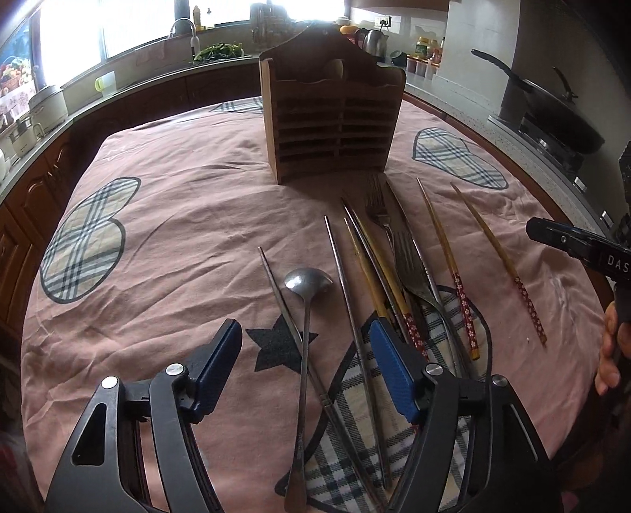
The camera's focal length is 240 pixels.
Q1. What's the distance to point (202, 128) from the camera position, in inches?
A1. 14.6 in

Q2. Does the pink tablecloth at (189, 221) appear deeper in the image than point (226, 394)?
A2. yes

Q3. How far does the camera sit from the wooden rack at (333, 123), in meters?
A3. 0.219 m

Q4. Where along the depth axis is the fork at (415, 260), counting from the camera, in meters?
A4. 0.196 m

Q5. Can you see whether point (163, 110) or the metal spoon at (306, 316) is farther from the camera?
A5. point (163, 110)

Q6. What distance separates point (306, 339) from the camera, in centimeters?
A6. 15.3 cm

